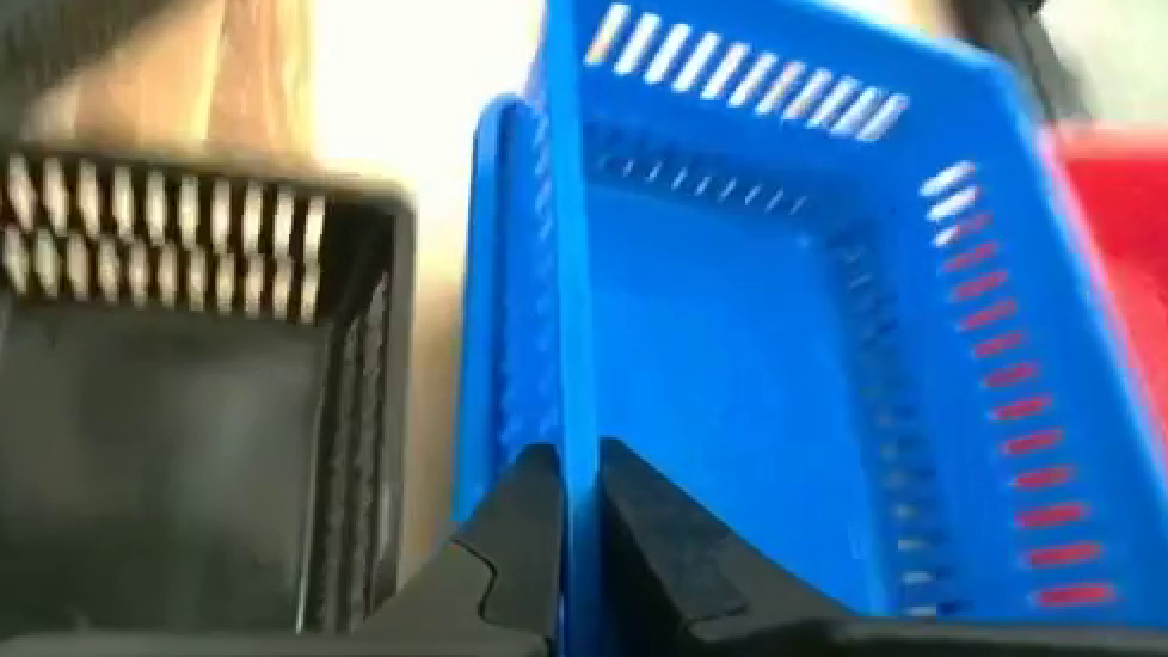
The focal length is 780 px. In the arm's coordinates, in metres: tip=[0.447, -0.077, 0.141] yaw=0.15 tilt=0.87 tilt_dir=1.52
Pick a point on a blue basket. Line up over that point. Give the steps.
Blue basket: pixel (789, 364)
Where the gripper would land: (559, 473)
Error right in the picture ≈ 0.083 m
Error up in the picture ≈ 0.054 m
Picture right, in the arm's axes = (cos(yaw), sin(yaw)) = (cos(0.15), sin(0.15)) = (0.989, 0.149)
Picture up, in the arm's axes = (-sin(yaw), cos(yaw)) = (-0.149, 0.989)
Move = error right * picture right + error up * picture up = 0.083 * (0.989, 0.149) + 0.054 * (-0.149, 0.989) = (0.074, 0.066) m
Goal = tip + move = (0.447, -0.077) + (0.074, 0.066) = (0.521, -0.011) m
Length of the move = sqrt(0.074^2 + 0.066^2) = 0.099 m
Lined up before the move (within 0.02 m)? 0.099 >= 0.02, so no
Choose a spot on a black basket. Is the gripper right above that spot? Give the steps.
Black basket: pixel (123, 414)
Where the gripper would land: (559, 473)
Error right in the picture ≈ -0.086 m
Error up in the picture ≈ 0.045 m
Picture right, in the arm's axes = (cos(yaw), sin(yaw)) = (cos(0.15), sin(0.15)) = (0.989, 0.149)
Picture up, in the arm's axes = (-sin(yaw), cos(yaw)) = (-0.149, 0.989)
Move = error right * picture right + error up * picture up = -0.086 * (0.989, 0.149) + 0.045 * (-0.149, 0.989) = (-0.092, 0.032) m
Goal = tip + move = (0.447, -0.077) + (-0.092, 0.032) = (0.355, -0.045) m
Length of the move = sqrt((-0.092)^2 + 0.032^2) = 0.097 m
Lined up (within 0.02 m)? 0.097 >= 0.02, so no
